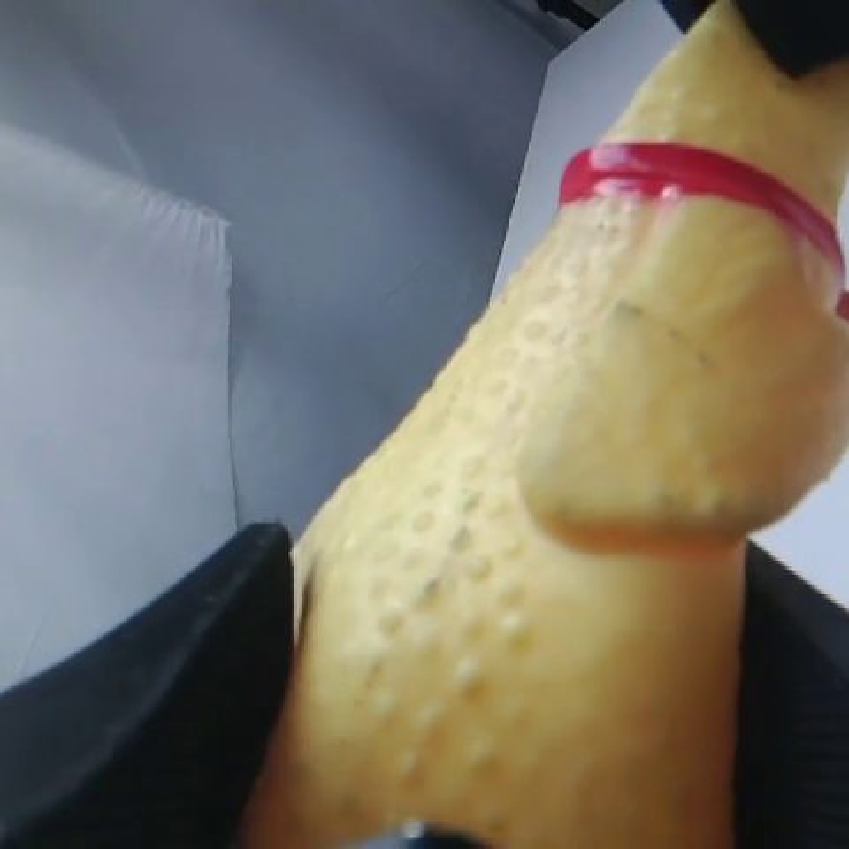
Measured from the camera, the chicken is 9.0 cm away.
